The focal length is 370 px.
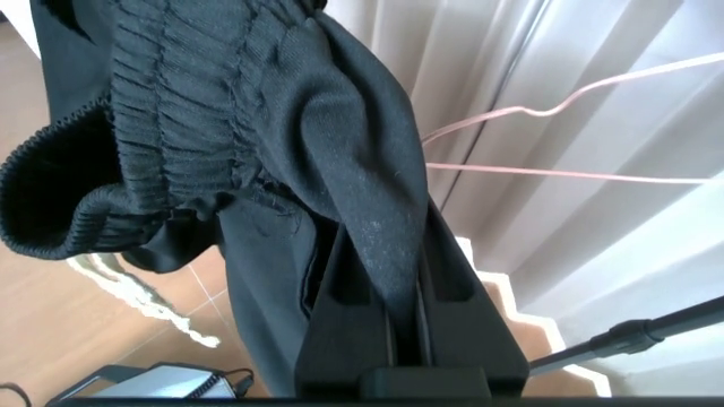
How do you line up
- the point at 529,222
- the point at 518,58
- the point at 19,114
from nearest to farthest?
the point at 518,58, the point at 529,222, the point at 19,114

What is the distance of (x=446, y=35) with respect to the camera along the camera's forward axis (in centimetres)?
85.0

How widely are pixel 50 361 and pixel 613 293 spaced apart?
155.1 centimetres

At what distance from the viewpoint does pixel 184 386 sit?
85.4cm

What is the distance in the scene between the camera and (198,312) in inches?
45.57

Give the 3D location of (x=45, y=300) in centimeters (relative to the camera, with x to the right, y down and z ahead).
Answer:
(-97.9, 29.5, 112.4)

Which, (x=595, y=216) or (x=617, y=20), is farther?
(x=595, y=216)

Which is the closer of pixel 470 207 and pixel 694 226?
pixel 694 226

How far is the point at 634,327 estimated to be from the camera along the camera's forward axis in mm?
419

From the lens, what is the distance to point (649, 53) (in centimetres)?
57.2

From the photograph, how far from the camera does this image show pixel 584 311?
1024 millimetres

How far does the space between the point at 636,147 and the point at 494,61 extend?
32.5 centimetres

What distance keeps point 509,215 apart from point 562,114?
0.365 metres

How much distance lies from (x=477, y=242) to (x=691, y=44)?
31.64 inches

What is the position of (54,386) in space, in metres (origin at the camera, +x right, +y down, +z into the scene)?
(-0.849, 0.503, 1.004)

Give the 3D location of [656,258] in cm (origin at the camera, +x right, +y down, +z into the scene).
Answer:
(63.0, 11.1, 76.2)

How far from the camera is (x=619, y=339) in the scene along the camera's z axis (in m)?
0.437

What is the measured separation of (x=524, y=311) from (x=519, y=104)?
77.4 centimetres

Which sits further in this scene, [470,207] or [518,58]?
[470,207]

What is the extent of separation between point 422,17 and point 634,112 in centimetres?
49.8

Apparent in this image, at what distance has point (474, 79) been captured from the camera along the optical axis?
862 millimetres

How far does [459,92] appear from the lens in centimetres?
92.0

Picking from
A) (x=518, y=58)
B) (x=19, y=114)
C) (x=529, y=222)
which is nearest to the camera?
(x=518, y=58)
